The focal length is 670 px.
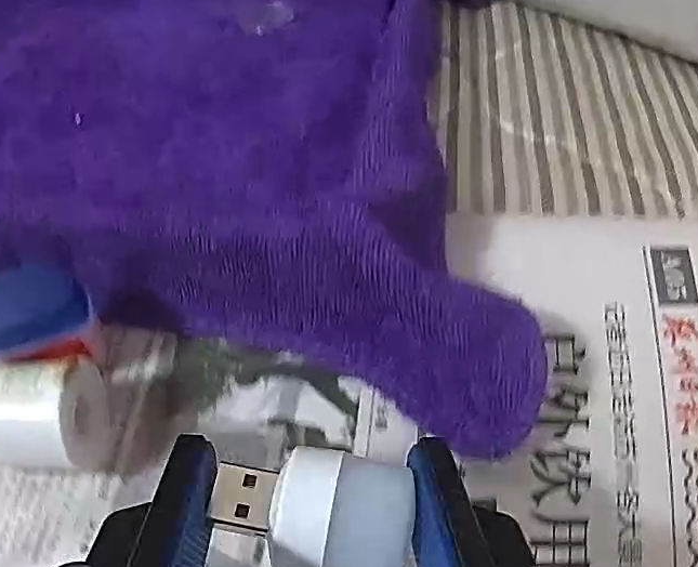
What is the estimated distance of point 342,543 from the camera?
0.10m

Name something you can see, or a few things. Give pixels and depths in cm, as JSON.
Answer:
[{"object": "small white USB lamp", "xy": [336, 518], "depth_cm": 10.2}, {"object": "blue-capped jar", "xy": [27, 307], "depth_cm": 15.8}]

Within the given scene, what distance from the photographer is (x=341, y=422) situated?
16.7cm

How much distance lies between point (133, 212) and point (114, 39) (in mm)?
175

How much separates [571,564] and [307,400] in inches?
3.10

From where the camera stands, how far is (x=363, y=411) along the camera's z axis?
0.552 feet

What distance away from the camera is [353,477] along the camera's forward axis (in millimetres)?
105

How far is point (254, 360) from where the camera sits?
0.594 ft

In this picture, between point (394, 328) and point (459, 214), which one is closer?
point (394, 328)

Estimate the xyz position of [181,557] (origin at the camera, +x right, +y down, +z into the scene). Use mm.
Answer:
(-23, 38, 85)

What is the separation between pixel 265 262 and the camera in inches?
6.36

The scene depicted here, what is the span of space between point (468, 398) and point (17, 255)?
5.19 inches

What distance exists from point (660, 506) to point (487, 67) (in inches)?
7.35

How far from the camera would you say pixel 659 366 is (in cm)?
16.2

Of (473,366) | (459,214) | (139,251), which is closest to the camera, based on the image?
(473,366)

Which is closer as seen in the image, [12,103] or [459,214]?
[459,214]

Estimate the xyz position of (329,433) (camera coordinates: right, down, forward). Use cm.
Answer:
(-0.5, 3.8, 16.5)

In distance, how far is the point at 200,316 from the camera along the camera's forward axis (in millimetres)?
180
